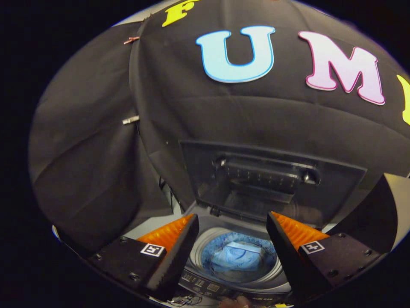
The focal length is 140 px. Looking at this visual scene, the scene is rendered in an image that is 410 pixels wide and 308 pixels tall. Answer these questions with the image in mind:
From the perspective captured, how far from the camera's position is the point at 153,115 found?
79.8 centimetres

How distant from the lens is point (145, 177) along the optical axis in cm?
101.1

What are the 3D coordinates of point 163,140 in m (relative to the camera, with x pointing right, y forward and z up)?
(-0.267, 0.871, 0.102)

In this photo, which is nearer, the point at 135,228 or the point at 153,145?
the point at 153,145

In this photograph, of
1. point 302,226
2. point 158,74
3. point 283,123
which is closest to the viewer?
point 302,226

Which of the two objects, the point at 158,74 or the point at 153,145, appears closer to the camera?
the point at 158,74

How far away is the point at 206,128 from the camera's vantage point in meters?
0.653

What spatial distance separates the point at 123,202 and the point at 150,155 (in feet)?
1.651

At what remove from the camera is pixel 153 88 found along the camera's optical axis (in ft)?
2.263

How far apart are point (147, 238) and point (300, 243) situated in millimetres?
119

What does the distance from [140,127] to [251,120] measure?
0.686m

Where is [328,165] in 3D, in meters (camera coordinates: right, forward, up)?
(0.200, 0.161, -0.019)

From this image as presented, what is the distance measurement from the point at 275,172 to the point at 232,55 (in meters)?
0.514

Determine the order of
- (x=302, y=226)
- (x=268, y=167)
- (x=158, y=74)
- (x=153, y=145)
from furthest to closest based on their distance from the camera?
(x=153, y=145), (x=158, y=74), (x=268, y=167), (x=302, y=226)

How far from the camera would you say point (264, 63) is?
14.31 inches

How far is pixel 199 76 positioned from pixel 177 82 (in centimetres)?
13.5

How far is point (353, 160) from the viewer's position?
32.0 centimetres

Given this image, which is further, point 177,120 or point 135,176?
point 135,176

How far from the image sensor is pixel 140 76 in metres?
0.666

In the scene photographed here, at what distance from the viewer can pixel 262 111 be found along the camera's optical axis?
472 millimetres

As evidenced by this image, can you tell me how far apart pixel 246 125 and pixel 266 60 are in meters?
0.315

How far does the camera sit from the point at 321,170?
172 millimetres

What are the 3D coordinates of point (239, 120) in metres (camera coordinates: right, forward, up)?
(0.134, 0.547, 0.159)
